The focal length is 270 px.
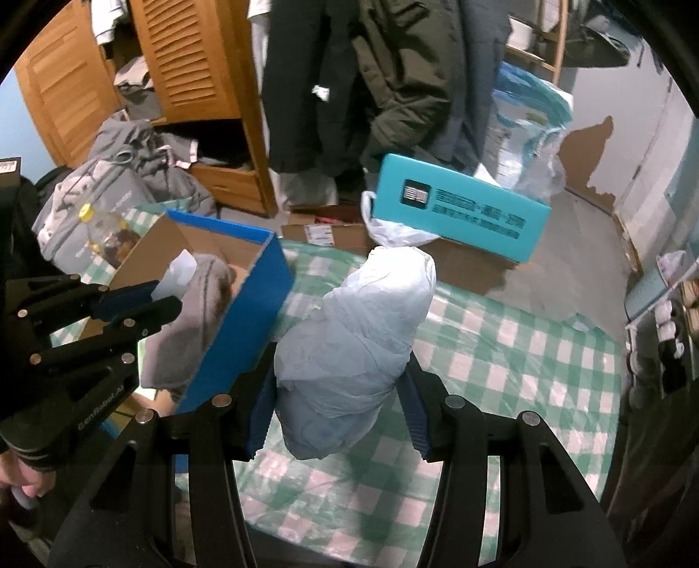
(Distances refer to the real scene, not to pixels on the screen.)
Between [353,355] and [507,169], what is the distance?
51.2 centimetres

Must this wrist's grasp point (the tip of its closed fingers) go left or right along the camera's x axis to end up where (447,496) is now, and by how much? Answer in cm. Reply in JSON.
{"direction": "right", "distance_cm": 2.3}

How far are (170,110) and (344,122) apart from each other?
67.6 centimetres

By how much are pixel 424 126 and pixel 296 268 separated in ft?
1.069

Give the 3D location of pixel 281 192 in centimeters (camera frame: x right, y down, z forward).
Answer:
(-17.5, -27.5, 77.9)

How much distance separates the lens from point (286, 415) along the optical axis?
0.103 m

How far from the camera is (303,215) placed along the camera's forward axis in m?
0.864

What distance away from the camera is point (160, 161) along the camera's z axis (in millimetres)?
797

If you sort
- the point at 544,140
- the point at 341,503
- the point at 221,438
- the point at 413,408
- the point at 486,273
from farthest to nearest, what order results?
the point at 486,273, the point at 544,140, the point at 341,503, the point at 413,408, the point at 221,438

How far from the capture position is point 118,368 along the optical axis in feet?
0.293

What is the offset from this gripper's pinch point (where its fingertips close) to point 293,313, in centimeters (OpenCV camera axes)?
(-6.3, 0.6, 23.3)

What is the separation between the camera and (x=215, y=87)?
54.6 cm

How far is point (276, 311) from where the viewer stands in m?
0.360

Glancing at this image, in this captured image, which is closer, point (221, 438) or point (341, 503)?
point (221, 438)

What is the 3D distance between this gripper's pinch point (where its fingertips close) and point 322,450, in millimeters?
47

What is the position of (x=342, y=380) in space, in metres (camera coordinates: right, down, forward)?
(0.001, 0.036, 0.095)

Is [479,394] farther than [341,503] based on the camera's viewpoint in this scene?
Yes

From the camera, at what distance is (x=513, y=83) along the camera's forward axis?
0.303 meters

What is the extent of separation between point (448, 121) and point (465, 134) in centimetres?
3.9

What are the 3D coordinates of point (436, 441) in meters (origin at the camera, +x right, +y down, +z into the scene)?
(0.028, 0.045, 0.063)

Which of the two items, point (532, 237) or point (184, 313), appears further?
point (532, 237)

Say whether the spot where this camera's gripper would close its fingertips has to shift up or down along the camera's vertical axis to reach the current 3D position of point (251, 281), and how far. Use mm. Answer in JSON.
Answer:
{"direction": "up", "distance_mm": 38}

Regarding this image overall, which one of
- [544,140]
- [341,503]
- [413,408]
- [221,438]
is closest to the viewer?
[221,438]

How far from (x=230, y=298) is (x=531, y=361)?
462mm

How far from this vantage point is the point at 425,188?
45.5cm

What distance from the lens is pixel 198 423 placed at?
63 millimetres

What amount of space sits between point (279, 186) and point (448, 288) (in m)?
0.593
